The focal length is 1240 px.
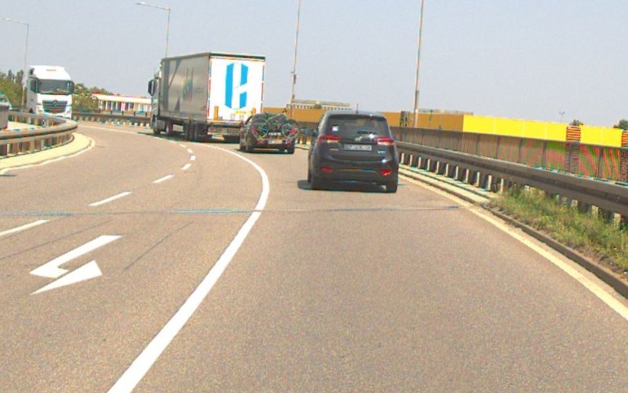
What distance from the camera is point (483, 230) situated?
56.7 feet

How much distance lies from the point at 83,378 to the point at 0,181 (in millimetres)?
19134

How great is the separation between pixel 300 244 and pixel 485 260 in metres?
2.40

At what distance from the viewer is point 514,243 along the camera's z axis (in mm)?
15621

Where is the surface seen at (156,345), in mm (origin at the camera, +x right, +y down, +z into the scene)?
(-1058, 950, 8440)

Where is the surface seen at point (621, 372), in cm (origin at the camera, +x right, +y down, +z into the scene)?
(191, 104, 768)

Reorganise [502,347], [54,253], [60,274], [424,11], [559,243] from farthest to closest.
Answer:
1. [424,11]
2. [559,243]
3. [54,253]
4. [60,274]
5. [502,347]

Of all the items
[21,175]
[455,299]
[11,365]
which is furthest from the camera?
[21,175]

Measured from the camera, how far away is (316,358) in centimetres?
808

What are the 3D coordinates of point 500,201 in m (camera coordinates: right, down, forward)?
(3.12, 0.09, 20.57)

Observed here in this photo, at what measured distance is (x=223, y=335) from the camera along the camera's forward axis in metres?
8.71

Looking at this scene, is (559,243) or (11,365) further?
(559,243)

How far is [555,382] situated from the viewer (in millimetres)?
7284

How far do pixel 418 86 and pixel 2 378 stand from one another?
42592 mm

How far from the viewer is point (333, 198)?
23.0m

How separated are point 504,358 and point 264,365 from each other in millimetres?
1575

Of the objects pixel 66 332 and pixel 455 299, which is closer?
pixel 66 332

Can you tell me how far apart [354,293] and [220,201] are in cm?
1080

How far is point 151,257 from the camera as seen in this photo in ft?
44.1

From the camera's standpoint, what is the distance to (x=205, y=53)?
57.7 meters

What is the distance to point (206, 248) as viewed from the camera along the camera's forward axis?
14.4m

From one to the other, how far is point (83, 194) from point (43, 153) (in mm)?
14882

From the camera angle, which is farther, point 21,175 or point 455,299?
point 21,175
